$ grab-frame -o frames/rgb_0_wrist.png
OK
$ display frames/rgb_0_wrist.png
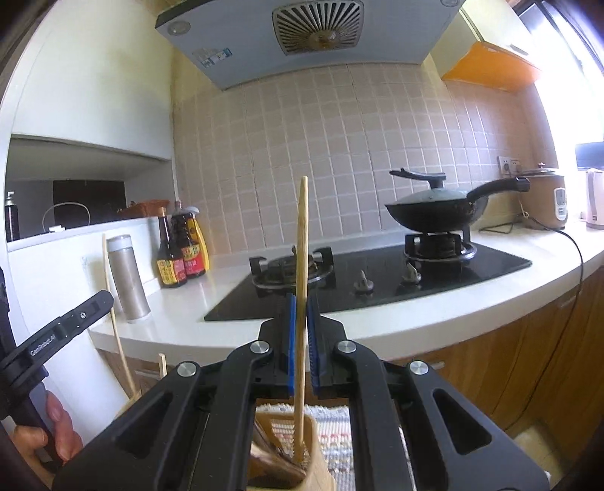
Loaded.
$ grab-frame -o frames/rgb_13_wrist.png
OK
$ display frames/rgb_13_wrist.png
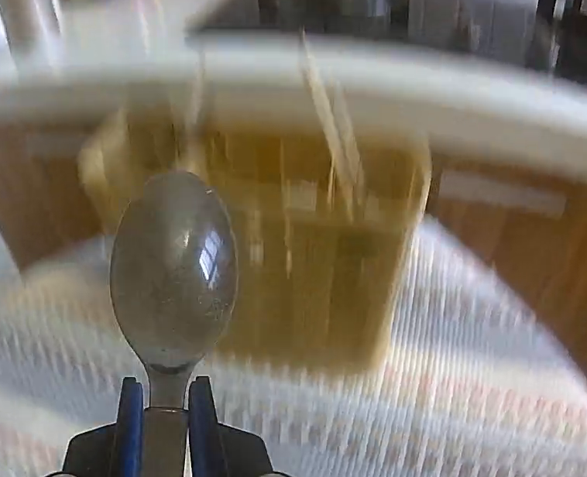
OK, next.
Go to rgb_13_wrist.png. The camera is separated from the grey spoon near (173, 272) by 0.121 m.
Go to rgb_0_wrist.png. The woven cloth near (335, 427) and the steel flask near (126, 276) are 0.494 m apart.
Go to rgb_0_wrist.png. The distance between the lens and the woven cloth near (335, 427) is 0.239 m.
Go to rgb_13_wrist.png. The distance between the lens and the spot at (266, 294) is 0.299 m.
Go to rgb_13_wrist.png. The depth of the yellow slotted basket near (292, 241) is 0.260 m.
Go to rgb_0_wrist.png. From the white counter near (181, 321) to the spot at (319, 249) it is 0.374 m.
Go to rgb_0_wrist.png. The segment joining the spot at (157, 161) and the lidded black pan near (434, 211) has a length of 0.996 m.
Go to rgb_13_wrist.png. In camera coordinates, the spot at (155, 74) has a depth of 0.442 m.
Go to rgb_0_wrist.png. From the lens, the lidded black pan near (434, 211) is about 0.455 m away.
